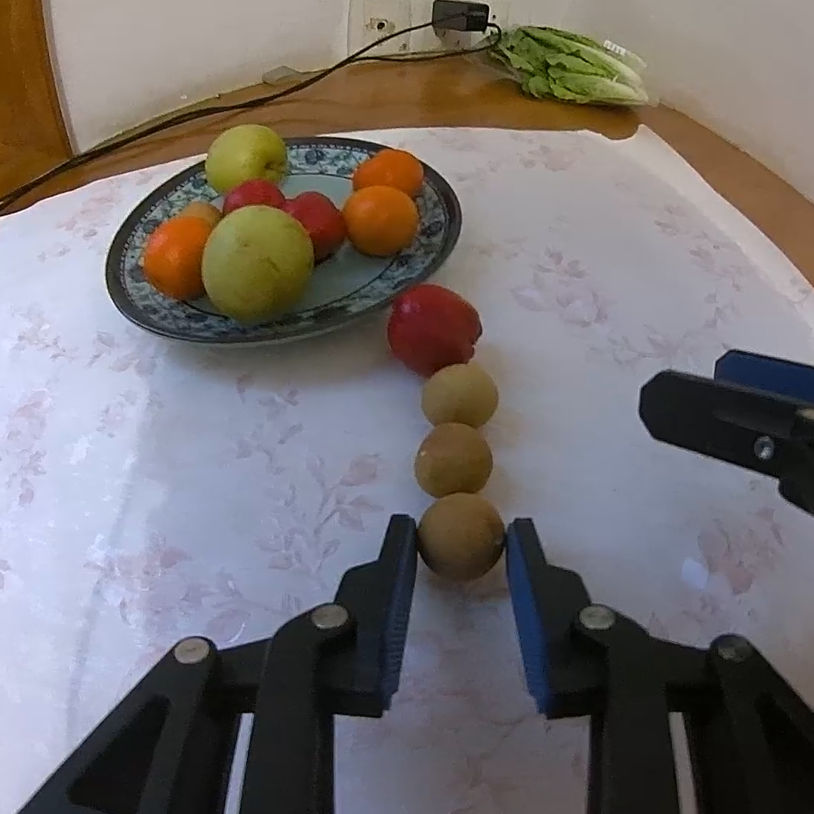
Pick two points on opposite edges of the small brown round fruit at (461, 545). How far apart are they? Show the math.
Real size ~ 2.4 cm
Edges: (461, 492), (461, 581)
Size in the image = 581 - 492 = 89 px
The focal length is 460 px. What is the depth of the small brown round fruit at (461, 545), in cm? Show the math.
Depth = focal length * real size / size in the image = 460 * 2.4 / 89 = 12.4 cm
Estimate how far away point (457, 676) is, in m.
0.115
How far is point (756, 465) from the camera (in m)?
0.089
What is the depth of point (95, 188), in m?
0.224
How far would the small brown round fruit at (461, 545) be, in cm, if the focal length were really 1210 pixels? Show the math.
Depth = focal length * real size / size in the image = 1210 * 2.4 / 89 = 32.6 cm
